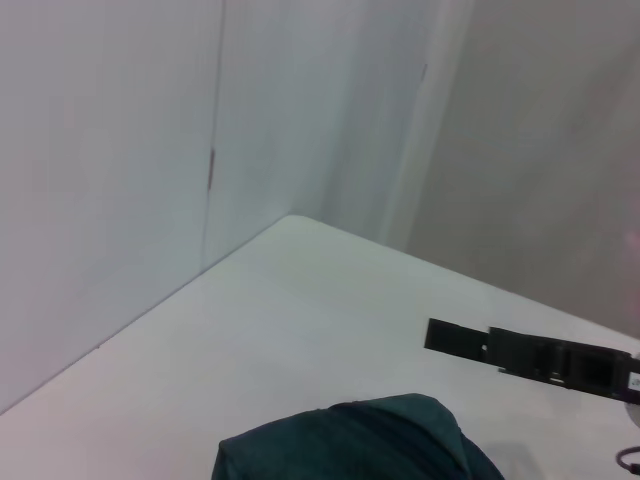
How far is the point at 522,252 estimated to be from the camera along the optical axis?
1.510 meters

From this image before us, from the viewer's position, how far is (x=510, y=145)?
1424 mm

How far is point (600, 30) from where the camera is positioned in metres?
1.283

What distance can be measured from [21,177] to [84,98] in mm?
68

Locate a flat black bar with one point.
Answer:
(530, 356)

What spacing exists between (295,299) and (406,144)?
653 mm

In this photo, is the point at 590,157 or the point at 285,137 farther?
the point at 590,157

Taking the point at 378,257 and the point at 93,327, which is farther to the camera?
the point at 378,257

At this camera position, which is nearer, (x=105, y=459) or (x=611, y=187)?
(x=105, y=459)

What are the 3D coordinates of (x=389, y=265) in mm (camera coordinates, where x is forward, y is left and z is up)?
(783, -97, -29)

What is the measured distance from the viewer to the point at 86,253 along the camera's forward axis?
1.570 feet

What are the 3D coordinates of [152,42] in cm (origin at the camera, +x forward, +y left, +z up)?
(45.3, 11.9, 14.8)

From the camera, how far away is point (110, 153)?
0.456 m

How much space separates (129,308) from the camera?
0.569 meters

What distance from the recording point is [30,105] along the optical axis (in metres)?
0.376

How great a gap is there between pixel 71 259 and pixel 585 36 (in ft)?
3.963

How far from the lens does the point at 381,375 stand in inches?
23.22

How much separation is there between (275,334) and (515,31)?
102.1cm
